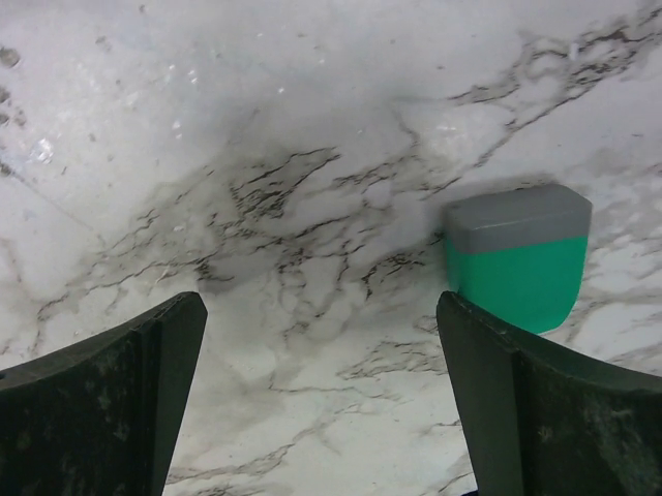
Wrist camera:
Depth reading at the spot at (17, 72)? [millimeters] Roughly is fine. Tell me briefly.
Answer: It's about 121 mm away.
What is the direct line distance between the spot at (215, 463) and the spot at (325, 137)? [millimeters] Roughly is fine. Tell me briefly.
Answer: The distance is about 174 mm.
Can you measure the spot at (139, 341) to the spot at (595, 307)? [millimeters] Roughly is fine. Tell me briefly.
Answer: The distance is about 174 mm.
